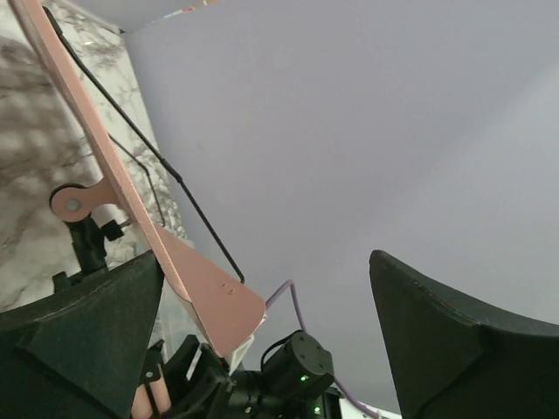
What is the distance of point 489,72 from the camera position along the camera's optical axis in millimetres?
633

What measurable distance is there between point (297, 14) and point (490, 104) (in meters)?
0.407

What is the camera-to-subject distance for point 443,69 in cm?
64.4

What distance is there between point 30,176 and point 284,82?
1.563ft

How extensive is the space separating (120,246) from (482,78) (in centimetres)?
69.7

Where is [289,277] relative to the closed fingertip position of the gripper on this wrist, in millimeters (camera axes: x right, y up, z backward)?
(23, -123, -619)

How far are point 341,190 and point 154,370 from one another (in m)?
0.496

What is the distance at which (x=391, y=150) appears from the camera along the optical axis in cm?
68.7

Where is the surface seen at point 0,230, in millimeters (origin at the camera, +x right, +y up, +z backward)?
(-268, -16, -322)

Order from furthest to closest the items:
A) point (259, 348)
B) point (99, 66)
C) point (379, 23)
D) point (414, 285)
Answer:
point (259, 348) > point (379, 23) > point (99, 66) > point (414, 285)

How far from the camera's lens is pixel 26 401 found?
6.9cm

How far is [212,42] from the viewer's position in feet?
2.242

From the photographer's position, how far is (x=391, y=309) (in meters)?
0.119

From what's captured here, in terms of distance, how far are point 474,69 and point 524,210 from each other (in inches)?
11.64

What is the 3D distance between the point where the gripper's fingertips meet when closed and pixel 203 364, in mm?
294

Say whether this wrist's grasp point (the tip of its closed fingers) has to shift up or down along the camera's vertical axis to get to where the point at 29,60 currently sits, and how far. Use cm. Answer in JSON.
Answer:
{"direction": "up", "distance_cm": 20.4}

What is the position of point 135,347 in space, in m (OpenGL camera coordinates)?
(-0.051, -0.047, -0.118)

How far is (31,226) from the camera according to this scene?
0.356 m

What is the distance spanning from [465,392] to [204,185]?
2.330 ft

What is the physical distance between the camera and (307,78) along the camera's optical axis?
26.70 inches

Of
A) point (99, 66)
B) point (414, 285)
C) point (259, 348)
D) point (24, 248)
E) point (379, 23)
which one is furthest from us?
point (259, 348)

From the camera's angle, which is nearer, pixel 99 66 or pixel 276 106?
pixel 99 66

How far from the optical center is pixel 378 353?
78.3cm

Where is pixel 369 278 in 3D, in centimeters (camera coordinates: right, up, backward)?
(18.9, -14.2, -74.8)

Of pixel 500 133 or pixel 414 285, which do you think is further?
pixel 500 133

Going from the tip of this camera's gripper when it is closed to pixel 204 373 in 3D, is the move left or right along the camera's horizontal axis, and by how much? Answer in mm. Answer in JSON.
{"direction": "left", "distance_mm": 79}

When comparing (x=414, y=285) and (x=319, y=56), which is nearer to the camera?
(x=414, y=285)
